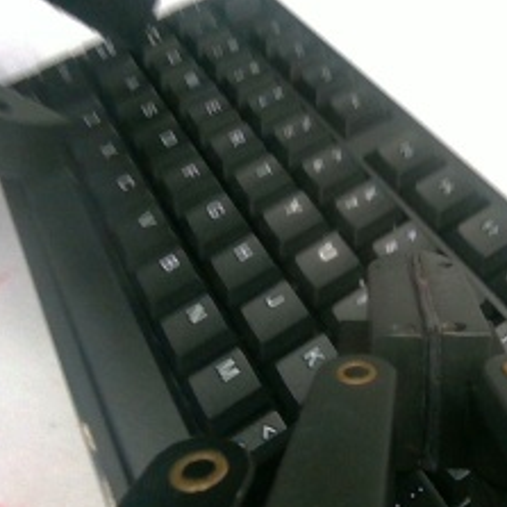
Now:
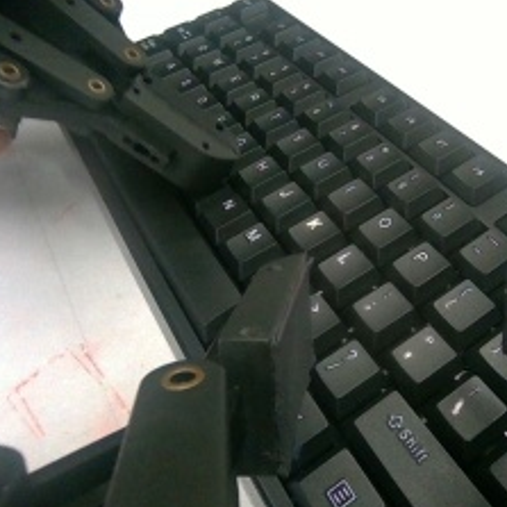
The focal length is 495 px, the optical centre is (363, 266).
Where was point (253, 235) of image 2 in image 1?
[228, 369]
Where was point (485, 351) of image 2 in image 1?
out of view
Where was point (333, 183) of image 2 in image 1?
[339, 284]
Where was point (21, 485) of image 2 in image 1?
on the gripper
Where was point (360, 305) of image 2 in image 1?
out of view
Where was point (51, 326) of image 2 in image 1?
out of view
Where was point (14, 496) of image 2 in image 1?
on the gripper
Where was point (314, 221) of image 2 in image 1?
[313, 353]
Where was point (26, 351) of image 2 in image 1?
out of view
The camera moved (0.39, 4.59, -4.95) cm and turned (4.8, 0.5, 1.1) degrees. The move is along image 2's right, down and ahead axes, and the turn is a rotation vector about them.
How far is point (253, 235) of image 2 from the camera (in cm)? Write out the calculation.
Same point in image 1: (228, 369)
Lens distortion: small
Without the rotation = (228, 369) rotated by (-4.8, -0.5, -1.1) degrees = (223, 416)
Parallax in y = 416 − 235 = 181 px
Pixels from centre = 416 − 266 = 150 px
Depth = (focal length × move down − pixels from centre × move ahead) ÷ parallax = (495 × 4.59 − 150 × (-4.95)) ÷ 181 = (2272.05 − (-742.5)) ÷ 181 = 3014.55 ÷ 181 = 16.7 cm
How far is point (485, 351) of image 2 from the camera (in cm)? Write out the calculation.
Same point in image 1: out of view, so can't triangulate
Estimated depth ≈ 13.2 cm
